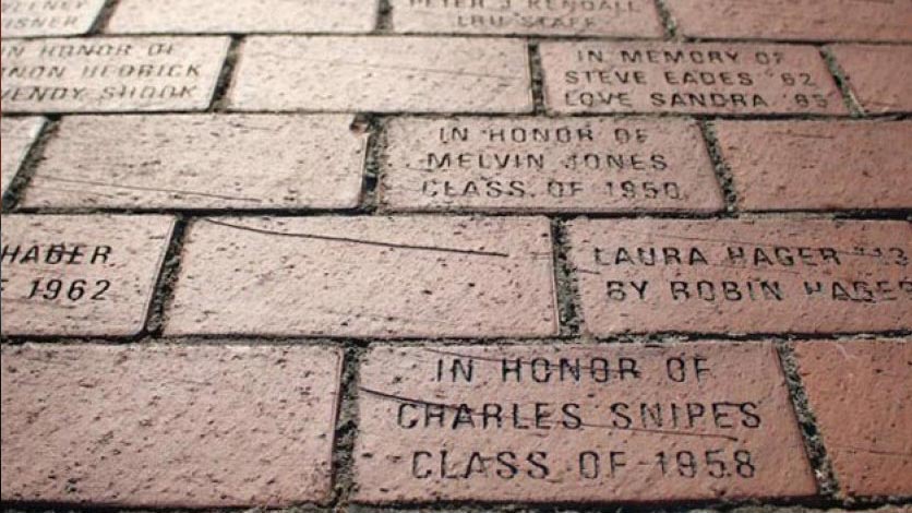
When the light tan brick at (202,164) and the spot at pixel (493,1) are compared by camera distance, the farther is the spot at pixel (493,1).
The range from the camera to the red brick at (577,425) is 54 centimetres.
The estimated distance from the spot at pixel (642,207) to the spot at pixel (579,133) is 7 centimetres.
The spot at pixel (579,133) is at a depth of 67 centimetres.
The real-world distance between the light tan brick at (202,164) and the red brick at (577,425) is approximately 27 centimetres.
